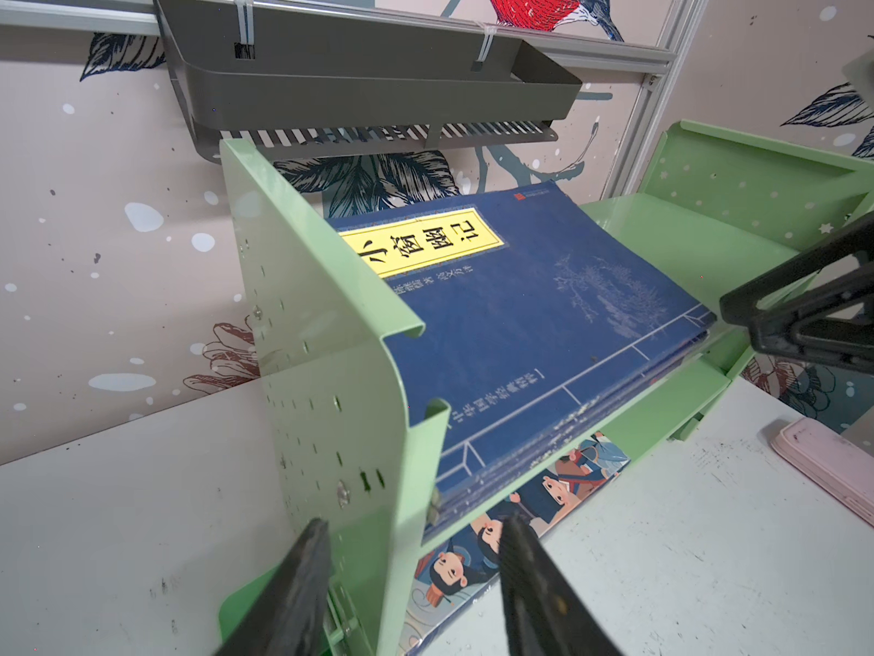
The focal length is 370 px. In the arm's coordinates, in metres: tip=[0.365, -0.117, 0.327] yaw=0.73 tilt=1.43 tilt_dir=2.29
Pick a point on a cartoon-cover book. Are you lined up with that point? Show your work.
Cartoon-cover book: at (456, 570)
Spot straight below the gripper: below the picture
Offset right in the picture: about 0.043 m
Offset up in the picture: about 0.061 m
Picture right, in the arm's axes = (cos(yaw), sin(yaw)) = (cos(0.73), sin(0.73)) = (0.745, 0.667)
Picture up, in the arm's axes = (-sin(yaw), cos(yaw)) = (-0.667, 0.745)
Move = offset right * picture right + offset up * picture up = 0.043 * (0.745, 0.667) + 0.061 * (-0.667, 0.745) = (-0.009, 0.074) m
New position = tip + move = (0.365, -0.117) + (-0.009, 0.074) = (0.356, -0.043) m
Distance to move = sqrt((-0.009)^2 + 0.074^2) = 0.075 m
Lined up (within 0.02 m)? 0.075 >= 0.02, so no
